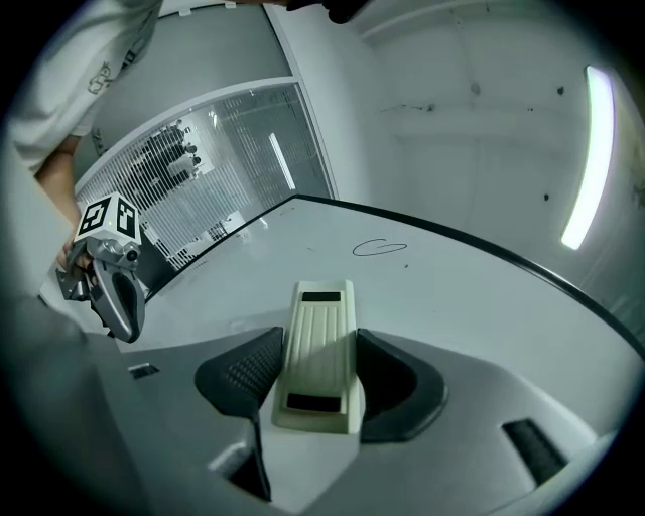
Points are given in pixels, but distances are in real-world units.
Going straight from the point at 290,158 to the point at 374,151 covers 101.2 centimetres.
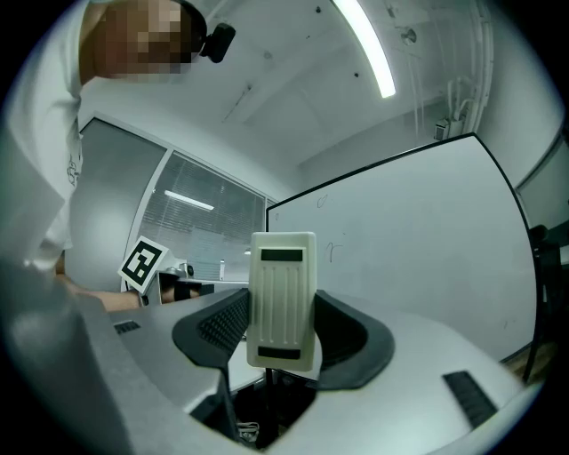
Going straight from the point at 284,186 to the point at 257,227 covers 106.6 centimetres.
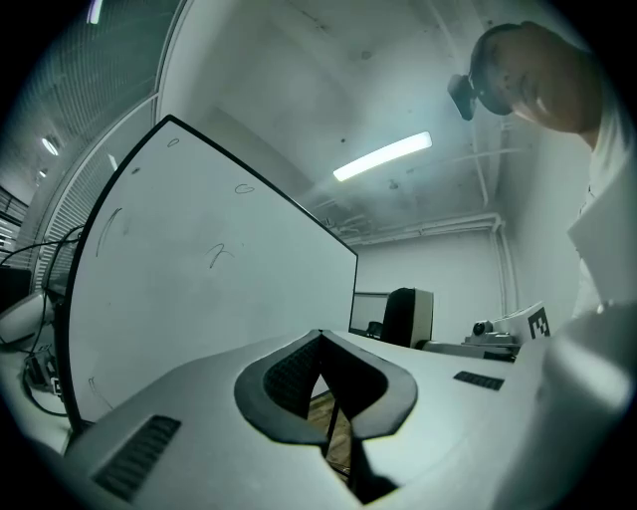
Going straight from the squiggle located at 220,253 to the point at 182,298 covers 15.9 centimetres.
